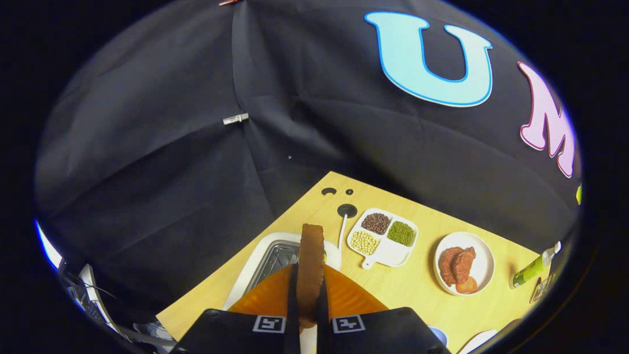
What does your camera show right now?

It shows my gripper holding a brown item over a wooden table set with food in white dishes, against a black fabric backdrop.

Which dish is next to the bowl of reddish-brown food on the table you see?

The divided white dish is next to the bowl.

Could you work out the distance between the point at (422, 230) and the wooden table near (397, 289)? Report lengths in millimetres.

Roughly 204mm.

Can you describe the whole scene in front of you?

My gripper is holding a long brown item above a light wooden table. On the table are a divided white dish with dark, green and pale contents, a white bowl of reddish-brown food, a tray and a green bottle. Black fabric hangs behind the table, with a large blue letter U and a pink letter M on it.

